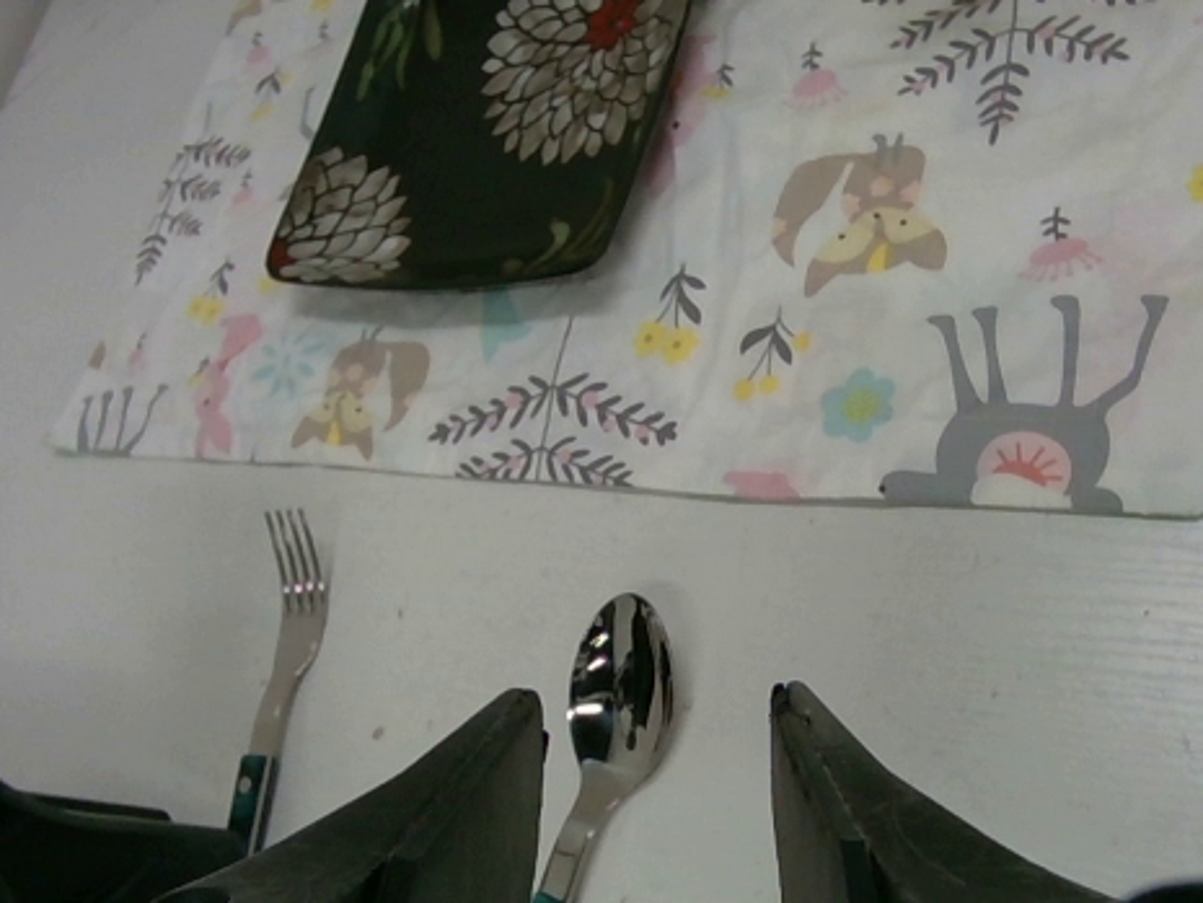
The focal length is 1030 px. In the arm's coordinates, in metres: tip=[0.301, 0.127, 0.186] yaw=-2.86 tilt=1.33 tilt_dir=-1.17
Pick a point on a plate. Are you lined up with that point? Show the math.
Plate: pixel (498, 99)
Spot straight below the gripper: (936, 863)
Gap right in the picture ≈ -0.153 m
Gap up in the picture ≈ 0.343 m
Picture right, in the arm's axes = (cos(yaw), sin(yaw)) = (cos(-2.86), sin(-2.86)) = (-0.961, -0.278)
Picture up, in the arm's axes = (-sin(yaw), cos(yaw)) = (0.278, -0.961)
Move = gap right · picture right + gap up · picture up = -0.153 · (-0.961, -0.278) + 0.343 · (0.278, -0.961) = (0.242, -0.287) m
Target = tip + move = (0.301, 0.127) + (0.242, -0.287) = (0.543, -0.160) m
Distance to move = √(0.242² + (-0.287)²) = 0.375 m
Lined up (within 0.02 m)? 0.375 ≥ 0.02, so no
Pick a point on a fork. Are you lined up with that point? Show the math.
Fork: pixel (291, 539)
Spot straight below the gripper: (936, 863)
Gap right in the picture ≈ -0.259 m
Gap up in the picture ≈ 0.154 m
Picture right, in the arm's axes = (cos(yaw), sin(yaw)) = (cos(-2.86), sin(-2.86)) = (-0.961, -0.278)
Picture up, in the arm's axes = (-sin(yaw), cos(yaw)) = (0.278, -0.961)
Move = gap right · picture right + gap up · picture up = -0.259 · (-0.961, -0.278) + 0.154 · (0.278, -0.961) = (0.292, -0.076) m
Target = tip + move = (0.301, 0.127) + (0.292, -0.076) = (0.593, 0.051) m
Distance to move = √(0.292² + (-0.076)²) = 0.302 m
Lined up (within 0.02 m)? 0.302 ≥ 0.02, so no
